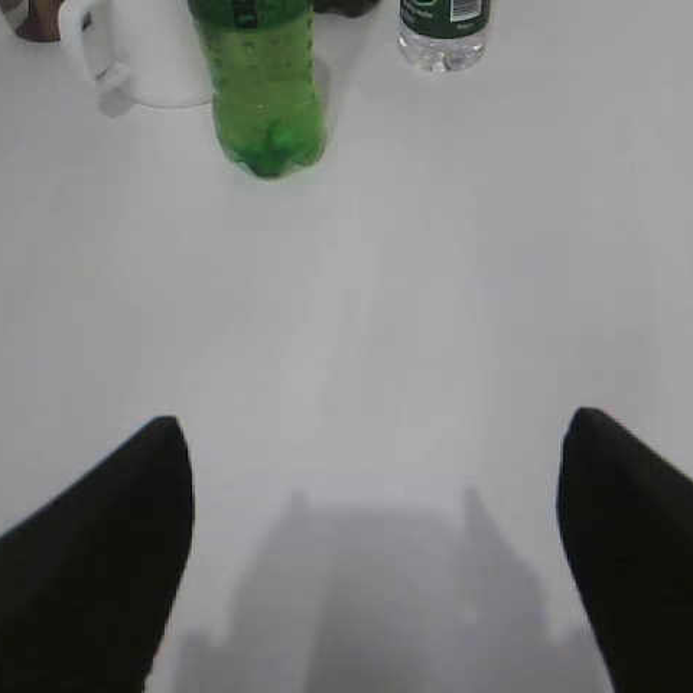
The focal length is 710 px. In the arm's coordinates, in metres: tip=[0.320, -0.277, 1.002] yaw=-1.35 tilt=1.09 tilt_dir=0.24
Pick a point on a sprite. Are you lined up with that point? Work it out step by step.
Sprite: at (262, 80)
Going straight down, the gripper lands at: (391, 658)
Gap right in the image ≈ -0.052 m
Gap up in the image ≈ 0.228 m
Image right, in the arm's axes = (cos(yaw), sin(yaw)) = (cos(-1.35), sin(-1.35)) = (0.219, -0.976)
Image up, in the arm's axes = (-sin(yaw), cos(yaw)) = (0.976, 0.219)
Move = gap right × image right + gap up × image up = -0.052 × (0.219, -0.976) + 0.228 × (0.976, 0.219) = (0.211, 0.101) m
New position = tip + move = (0.320, -0.277) + (0.211, 0.101) = (0.531, -0.176) m
Distance to move = √(0.211² + 0.101²) = 0.234 m
Lined up (within 0.02 m)? 0.234 ≥ 0.02, so no
